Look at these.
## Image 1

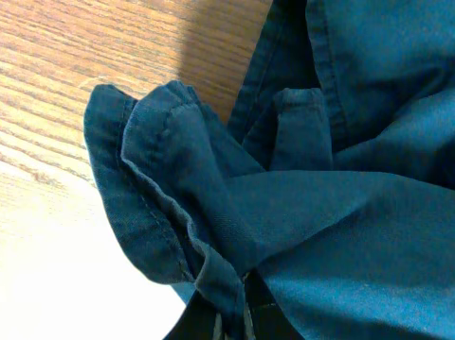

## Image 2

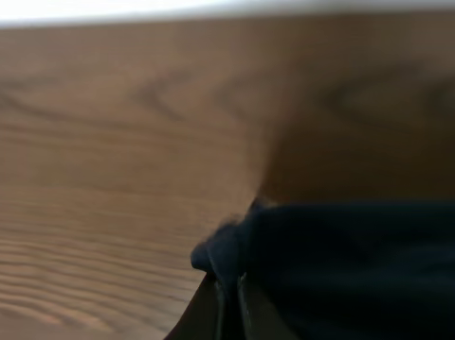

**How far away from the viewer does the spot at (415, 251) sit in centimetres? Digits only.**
26.4

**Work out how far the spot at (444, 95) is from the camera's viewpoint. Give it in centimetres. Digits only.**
28.7

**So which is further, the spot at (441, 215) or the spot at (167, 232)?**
spot at (167, 232)

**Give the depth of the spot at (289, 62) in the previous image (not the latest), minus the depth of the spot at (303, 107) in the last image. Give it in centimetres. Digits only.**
-10.2

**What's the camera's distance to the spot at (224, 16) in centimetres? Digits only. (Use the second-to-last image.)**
20.3

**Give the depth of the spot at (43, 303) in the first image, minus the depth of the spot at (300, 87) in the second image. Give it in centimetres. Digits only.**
-5.6

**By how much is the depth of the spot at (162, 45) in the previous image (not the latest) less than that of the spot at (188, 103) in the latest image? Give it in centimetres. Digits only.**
12.8

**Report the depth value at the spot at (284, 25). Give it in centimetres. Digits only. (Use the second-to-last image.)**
20.4

